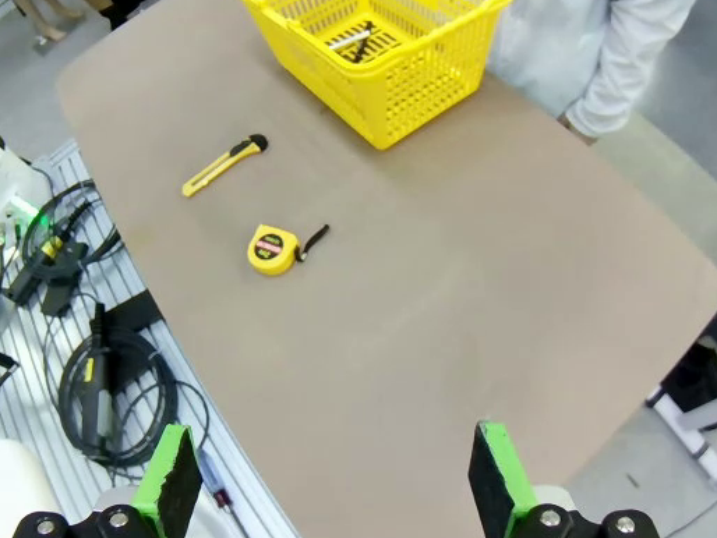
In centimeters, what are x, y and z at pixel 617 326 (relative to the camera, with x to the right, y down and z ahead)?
(30.2, 6.6, 53.5)

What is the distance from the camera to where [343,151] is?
69.7 centimetres

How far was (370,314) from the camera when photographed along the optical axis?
58.5 centimetres

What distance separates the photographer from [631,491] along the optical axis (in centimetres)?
121.0

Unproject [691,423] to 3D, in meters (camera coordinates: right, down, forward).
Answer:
(0.926, 0.416, 1.143)

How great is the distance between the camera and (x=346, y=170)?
26.84 inches

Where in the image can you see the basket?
[317, 67]

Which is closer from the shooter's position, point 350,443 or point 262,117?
point 350,443

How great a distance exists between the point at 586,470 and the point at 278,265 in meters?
1.152

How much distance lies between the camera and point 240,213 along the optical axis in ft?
2.215

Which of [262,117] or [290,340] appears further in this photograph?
[262,117]

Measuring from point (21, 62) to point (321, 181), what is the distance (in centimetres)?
330.0

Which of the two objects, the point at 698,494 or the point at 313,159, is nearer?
the point at 313,159

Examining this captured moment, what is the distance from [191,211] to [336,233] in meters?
0.219

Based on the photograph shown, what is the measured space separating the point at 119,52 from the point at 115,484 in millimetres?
845

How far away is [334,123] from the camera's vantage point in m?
0.723

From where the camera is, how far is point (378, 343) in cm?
56.9

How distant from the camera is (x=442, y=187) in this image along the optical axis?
64.7 cm
